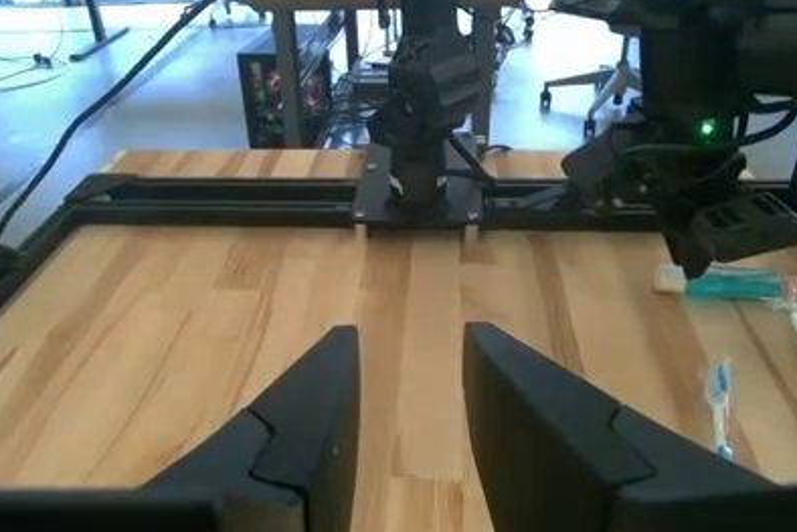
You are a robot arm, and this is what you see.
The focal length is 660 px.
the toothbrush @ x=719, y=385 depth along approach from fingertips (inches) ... 11.2
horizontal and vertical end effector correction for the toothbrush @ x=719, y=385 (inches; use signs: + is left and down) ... (-9.3, +7.9)
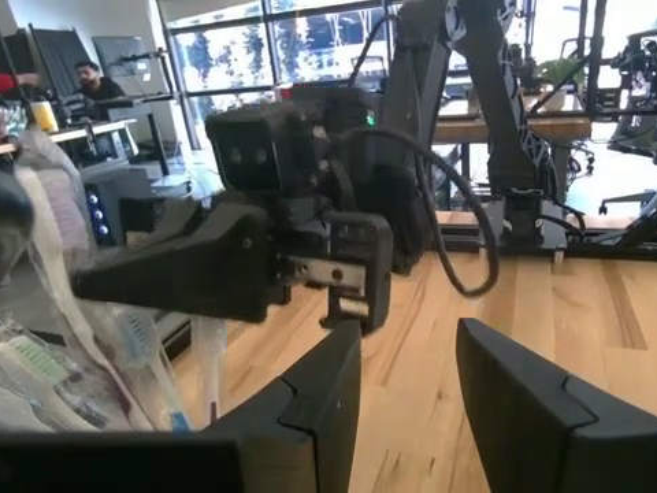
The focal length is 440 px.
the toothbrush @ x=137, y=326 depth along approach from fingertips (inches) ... 3.8
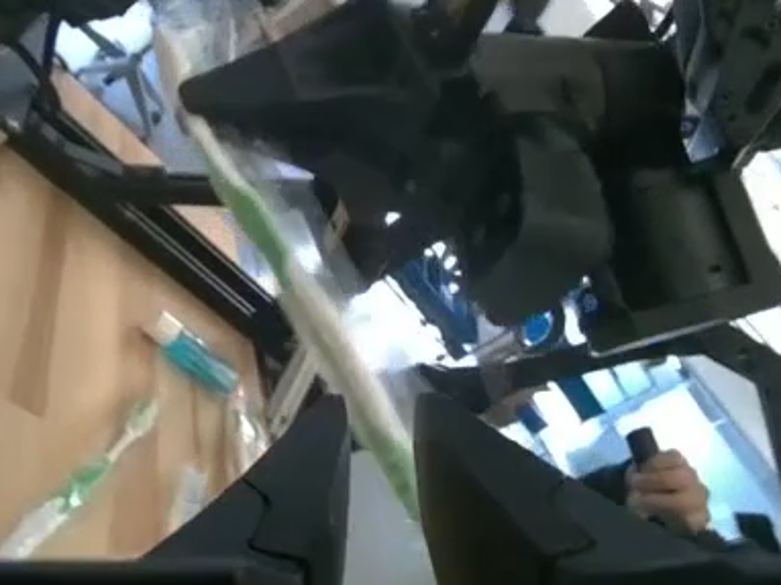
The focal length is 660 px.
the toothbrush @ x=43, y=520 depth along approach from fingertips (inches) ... 6.4
